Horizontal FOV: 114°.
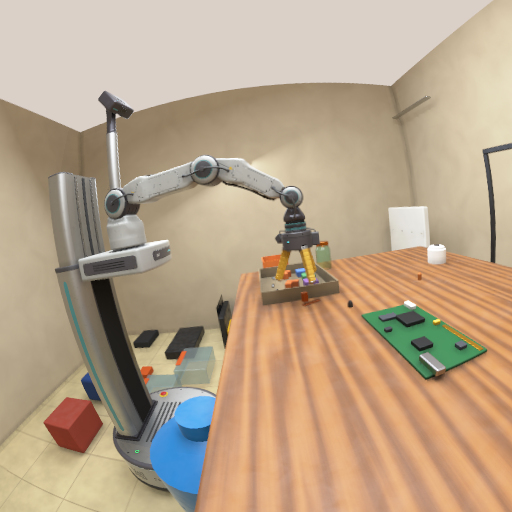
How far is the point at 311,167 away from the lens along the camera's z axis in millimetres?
2337

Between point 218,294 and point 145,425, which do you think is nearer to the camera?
point 145,425

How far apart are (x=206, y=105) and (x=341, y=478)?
8.984 feet

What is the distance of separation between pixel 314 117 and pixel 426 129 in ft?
3.698

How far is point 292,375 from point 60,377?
2225 millimetres

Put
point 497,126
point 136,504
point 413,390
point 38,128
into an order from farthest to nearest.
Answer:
point 38,128, point 497,126, point 136,504, point 413,390

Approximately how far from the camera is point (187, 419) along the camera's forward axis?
40.8 cm

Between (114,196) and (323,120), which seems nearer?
(114,196)

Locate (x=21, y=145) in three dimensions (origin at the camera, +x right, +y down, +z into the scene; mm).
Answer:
(-1946, -917, 1356)

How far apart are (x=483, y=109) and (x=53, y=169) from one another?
3.643 m

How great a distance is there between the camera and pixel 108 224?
783 mm

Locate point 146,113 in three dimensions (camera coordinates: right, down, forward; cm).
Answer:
(-113.8, -148.0, 222.1)

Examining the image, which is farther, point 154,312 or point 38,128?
point 154,312

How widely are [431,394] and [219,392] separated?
1.157 ft

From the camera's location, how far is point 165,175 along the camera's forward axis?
29.01 inches

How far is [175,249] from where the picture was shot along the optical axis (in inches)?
96.16

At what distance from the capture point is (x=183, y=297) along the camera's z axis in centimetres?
251.7

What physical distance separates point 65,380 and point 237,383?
7.160 feet

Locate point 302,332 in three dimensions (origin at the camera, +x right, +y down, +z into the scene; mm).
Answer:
(112, 185, 596)

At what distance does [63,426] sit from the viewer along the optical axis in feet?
2.857

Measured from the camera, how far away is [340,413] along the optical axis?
0.310m

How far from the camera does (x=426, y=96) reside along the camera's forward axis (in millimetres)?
1562

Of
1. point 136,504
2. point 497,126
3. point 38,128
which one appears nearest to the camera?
point 136,504
